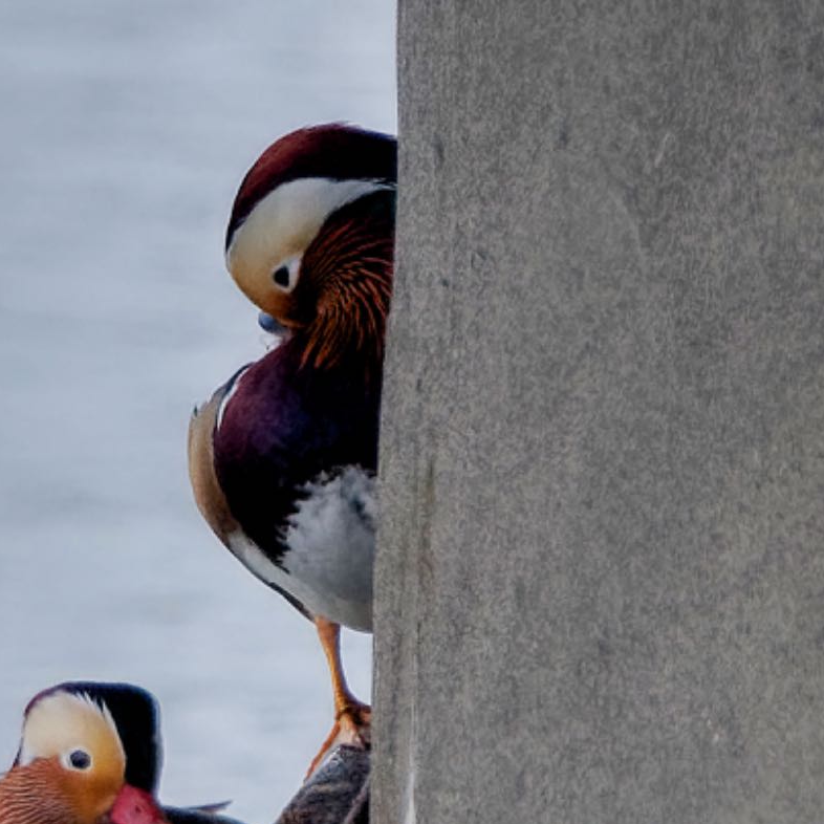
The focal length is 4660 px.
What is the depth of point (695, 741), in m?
1.388
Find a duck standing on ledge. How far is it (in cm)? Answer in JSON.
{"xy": [307, 387], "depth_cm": 197.0}
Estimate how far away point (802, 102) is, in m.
1.321
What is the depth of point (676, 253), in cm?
141.3
